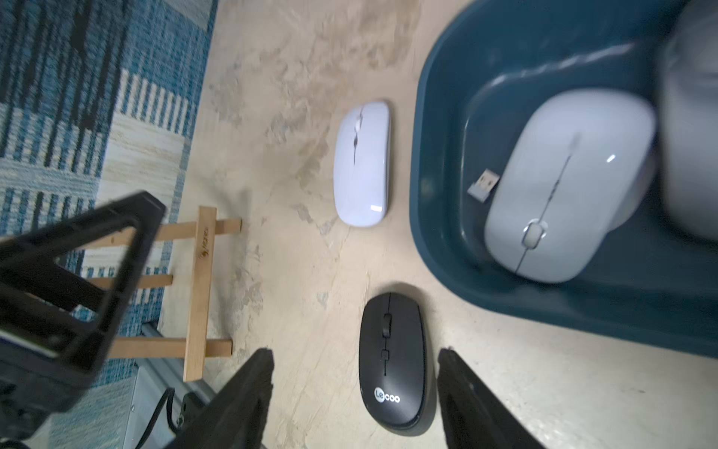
gripper pushed 4.2 inches where it points... still short of the white mouse located at (x=584, y=142)? (yes/no)
Answer: no
Give the along-axis distance from the fingertip plane to the black mouse located at (x=397, y=384). Answer in inches. Round it. Just the number.
Answer: 2
I need to center on the white mouse located at (x=584, y=142). Shift left or right?
Answer: right
Tell me if the tool tip is pointed at the black mouse located at (x=397, y=384) with no more than 2 inches of miss. (yes/no)
Answer: no
